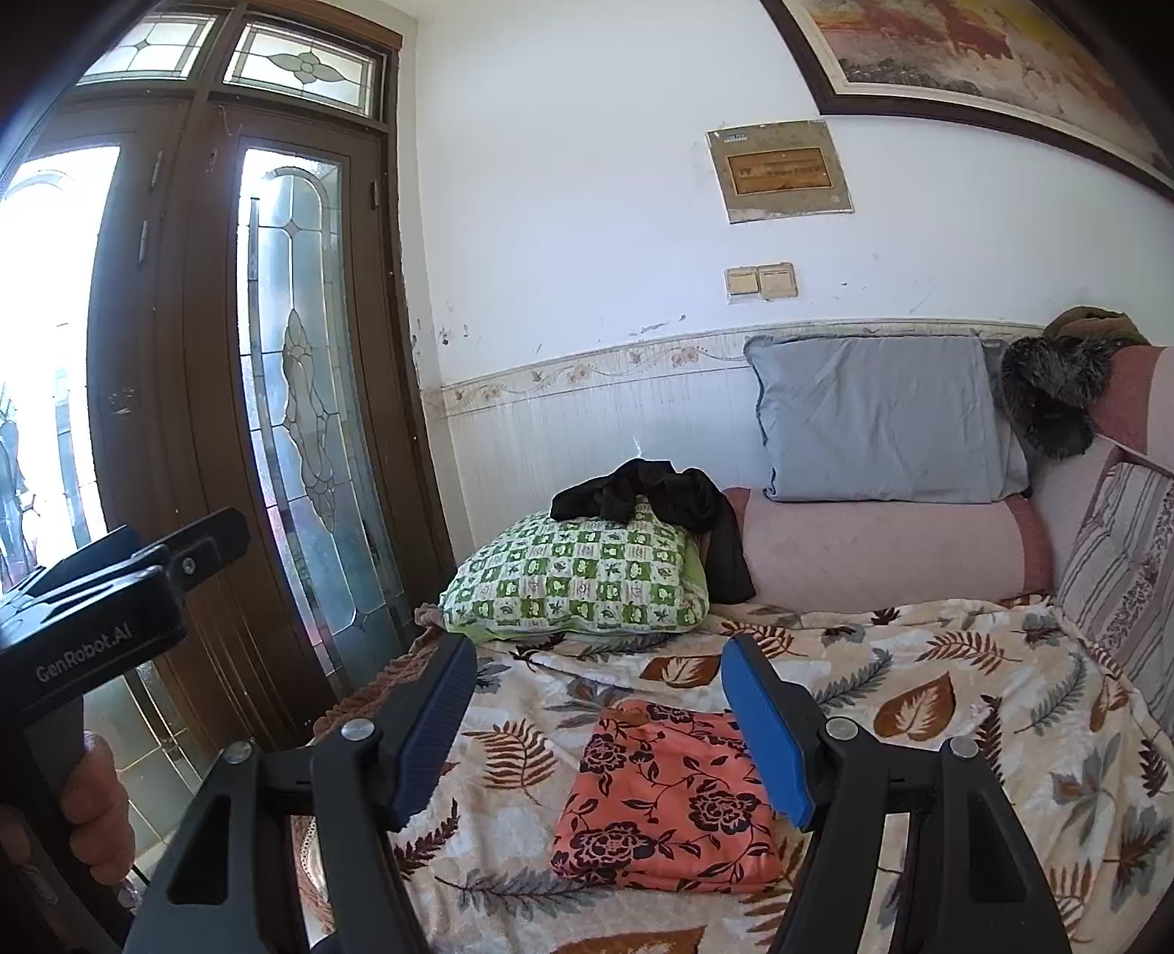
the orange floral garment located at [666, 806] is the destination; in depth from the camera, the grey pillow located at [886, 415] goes closer
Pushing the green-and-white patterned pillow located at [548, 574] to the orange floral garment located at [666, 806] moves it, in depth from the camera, closer
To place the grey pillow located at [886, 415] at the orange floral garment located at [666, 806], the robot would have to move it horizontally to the left in the image.
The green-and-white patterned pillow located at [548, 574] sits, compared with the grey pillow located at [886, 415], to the left in the photo.
